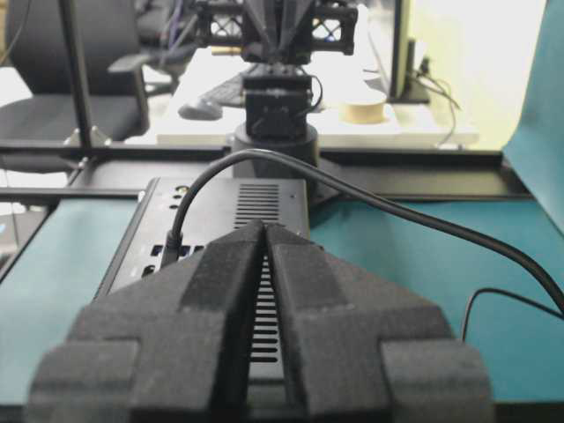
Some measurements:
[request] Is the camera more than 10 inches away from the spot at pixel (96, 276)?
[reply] yes
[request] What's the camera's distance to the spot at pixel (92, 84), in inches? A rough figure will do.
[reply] Roughly 79 inches from the viewpoint.
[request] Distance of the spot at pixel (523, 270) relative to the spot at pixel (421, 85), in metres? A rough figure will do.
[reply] Looks like 0.80 metres.
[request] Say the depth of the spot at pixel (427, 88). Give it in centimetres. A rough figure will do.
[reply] The spot at pixel (427, 88) sits about 136 centimetres away.
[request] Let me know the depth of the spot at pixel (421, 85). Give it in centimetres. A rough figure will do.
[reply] Its depth is about 137 centimetres.
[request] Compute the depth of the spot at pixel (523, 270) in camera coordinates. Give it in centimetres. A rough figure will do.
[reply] 67 centimetres.
